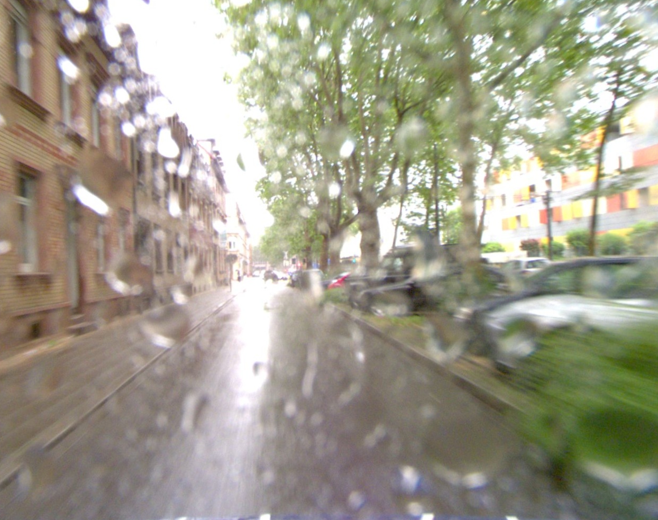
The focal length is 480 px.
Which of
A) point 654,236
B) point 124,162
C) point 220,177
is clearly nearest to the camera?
point 124,162

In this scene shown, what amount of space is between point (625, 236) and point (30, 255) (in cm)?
3687

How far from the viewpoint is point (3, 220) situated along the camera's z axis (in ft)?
25.1

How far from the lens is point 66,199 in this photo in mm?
11055

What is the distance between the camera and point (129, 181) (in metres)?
15.5

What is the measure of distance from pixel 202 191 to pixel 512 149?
2155 centimetres

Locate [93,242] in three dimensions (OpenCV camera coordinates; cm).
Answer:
(-626, -47, 1195)

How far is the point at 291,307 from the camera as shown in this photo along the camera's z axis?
64.4 ft

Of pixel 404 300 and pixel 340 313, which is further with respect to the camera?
pixel 340 313

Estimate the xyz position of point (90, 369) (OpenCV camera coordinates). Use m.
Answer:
(-4.00, 1.82, 7.49)

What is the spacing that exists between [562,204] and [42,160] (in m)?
46.7

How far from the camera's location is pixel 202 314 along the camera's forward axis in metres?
17.2

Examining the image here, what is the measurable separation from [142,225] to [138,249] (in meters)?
1.88

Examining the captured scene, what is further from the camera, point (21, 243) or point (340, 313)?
point (340, 313)

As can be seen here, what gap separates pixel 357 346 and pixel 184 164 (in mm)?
20332

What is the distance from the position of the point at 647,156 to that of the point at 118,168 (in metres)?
37.5

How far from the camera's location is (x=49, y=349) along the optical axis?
28.1 feet

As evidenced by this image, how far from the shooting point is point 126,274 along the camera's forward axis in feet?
49.9

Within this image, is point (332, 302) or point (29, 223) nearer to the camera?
point (29, 223)

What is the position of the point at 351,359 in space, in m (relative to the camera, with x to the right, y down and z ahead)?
(0.31, 1.75, 8.50)

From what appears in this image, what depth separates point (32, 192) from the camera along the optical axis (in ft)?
29.6

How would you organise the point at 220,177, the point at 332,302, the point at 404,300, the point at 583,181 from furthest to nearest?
the point at 220,177
the point at 583,181
the point at 332,302
the point at 404,300

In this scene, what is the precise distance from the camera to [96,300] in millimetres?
11956
